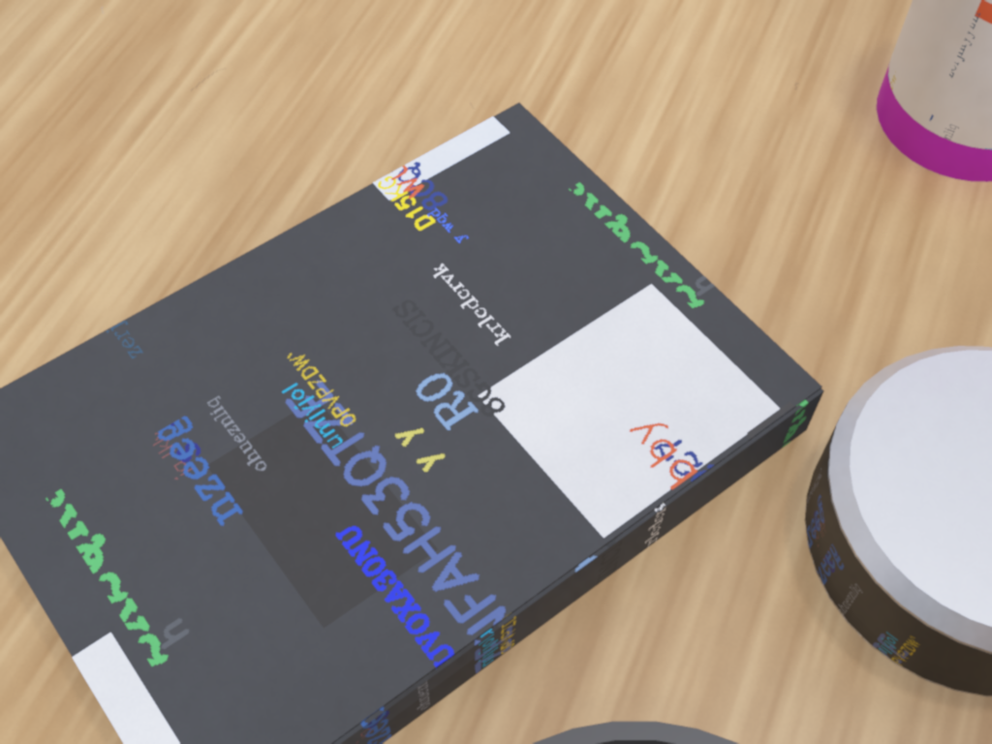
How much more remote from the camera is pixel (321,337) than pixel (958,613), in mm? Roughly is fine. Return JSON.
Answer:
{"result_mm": 55}
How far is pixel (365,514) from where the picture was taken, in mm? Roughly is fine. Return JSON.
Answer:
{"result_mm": 302}
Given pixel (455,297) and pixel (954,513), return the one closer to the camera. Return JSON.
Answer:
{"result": "pixel (954,513)"}
